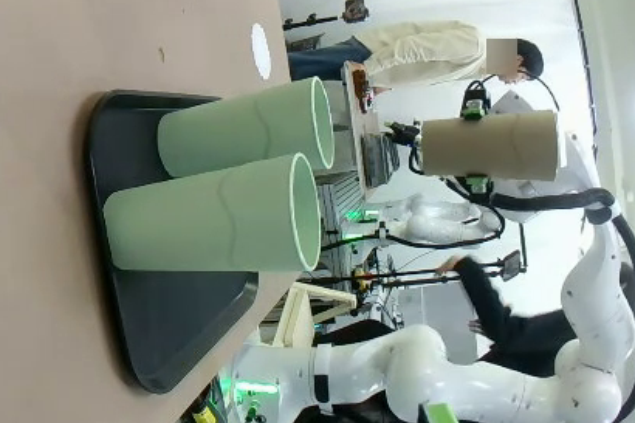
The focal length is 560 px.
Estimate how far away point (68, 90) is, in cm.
39.4
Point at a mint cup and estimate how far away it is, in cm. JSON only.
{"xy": [243, 219], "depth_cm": 36.8}
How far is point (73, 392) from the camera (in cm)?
36.2
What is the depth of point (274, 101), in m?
0.47
